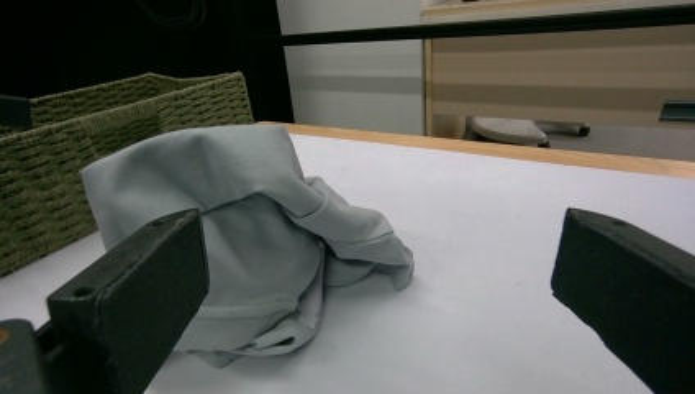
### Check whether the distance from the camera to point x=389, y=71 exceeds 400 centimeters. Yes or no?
No.

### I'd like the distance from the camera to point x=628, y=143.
179.0 centimeters, roughly.

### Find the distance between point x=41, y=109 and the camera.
54.0 centimeters, roughly.

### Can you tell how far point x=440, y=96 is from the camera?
Around 153.7 centimeters.

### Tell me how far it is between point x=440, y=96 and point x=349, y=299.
Looks like 142.7 centimeters.

